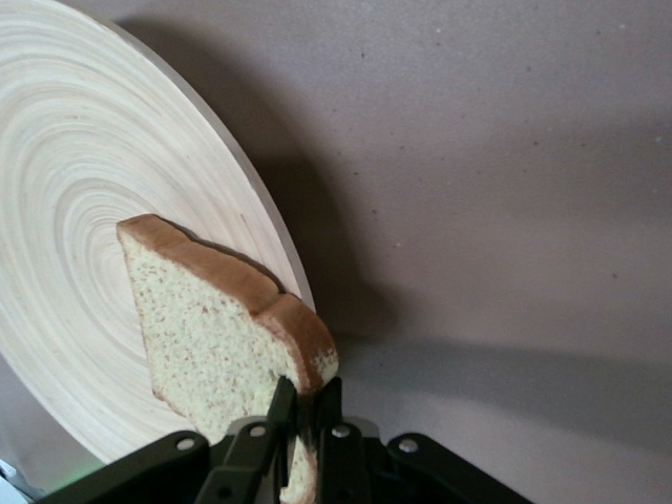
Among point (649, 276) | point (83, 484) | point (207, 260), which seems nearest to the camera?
point (83, 484)

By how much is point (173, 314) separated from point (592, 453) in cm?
19.3

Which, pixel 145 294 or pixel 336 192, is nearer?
pixel 336 192

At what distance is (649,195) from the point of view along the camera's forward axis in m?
0.125

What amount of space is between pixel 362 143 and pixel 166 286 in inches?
4.42

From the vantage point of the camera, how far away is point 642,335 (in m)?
0.140

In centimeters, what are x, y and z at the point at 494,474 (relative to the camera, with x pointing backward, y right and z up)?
(-19.1, 7.4, -10.4)

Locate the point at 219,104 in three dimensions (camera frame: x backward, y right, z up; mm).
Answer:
(-191, -56, 70)

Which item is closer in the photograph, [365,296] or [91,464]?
[365,296]

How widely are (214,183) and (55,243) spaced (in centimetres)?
15.8

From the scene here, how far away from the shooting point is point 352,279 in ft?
0.624

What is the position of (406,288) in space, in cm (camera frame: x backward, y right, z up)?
(-17.8, 3.0, -1.5)

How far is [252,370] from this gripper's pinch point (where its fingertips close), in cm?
2.7

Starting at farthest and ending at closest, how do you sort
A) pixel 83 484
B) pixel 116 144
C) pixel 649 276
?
pixel 116 144, pixel 649 276, pixel 83 484

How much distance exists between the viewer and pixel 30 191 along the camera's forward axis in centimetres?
24.3

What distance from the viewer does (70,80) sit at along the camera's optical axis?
7.37 inches

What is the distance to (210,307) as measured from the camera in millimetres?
173

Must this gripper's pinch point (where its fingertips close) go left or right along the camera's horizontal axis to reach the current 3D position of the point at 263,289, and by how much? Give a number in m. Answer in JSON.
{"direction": "left", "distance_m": 0.019}

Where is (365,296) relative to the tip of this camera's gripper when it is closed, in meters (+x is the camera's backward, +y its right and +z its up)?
(-0.026, 0.024, 0.040)

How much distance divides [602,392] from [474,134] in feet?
0.357

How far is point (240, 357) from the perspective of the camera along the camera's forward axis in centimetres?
16.9

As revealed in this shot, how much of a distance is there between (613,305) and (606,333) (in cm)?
1.2

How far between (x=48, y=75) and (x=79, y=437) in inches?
9.38

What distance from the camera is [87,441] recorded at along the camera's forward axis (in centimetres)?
28.3

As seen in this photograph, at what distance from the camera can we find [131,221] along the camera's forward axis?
0.206m

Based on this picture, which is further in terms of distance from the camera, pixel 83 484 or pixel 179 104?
pixel 179 104

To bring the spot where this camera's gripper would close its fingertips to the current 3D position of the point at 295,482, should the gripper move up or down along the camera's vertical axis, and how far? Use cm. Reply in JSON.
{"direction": "down", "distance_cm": 3.3}
